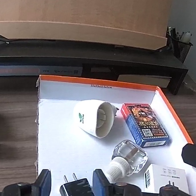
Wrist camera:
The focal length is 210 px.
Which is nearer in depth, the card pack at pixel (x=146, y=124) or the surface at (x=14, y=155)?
surface at (x=14, y=155)
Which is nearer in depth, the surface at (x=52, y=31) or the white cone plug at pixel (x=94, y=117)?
white cone plug at pixel (x=94, y=117)
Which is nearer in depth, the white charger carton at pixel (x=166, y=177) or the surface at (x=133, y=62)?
white charger carton at pixel (x=166, y=177)
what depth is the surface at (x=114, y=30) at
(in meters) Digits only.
0.428
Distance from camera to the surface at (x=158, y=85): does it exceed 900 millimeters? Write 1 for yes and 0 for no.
0
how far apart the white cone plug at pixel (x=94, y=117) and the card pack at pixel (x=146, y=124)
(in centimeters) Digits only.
10.7
